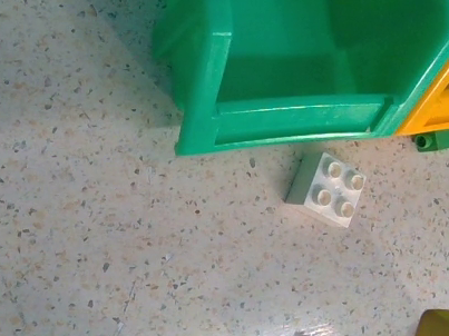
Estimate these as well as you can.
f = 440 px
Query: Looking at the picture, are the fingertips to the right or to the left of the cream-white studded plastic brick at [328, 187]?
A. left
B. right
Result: A. left
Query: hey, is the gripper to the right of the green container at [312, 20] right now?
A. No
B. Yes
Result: A. No
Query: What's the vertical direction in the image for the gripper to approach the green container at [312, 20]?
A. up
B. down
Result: A. up
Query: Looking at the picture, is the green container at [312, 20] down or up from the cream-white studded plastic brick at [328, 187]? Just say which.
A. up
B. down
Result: A. up
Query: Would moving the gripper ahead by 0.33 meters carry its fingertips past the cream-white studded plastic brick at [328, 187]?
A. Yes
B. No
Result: A. Yes
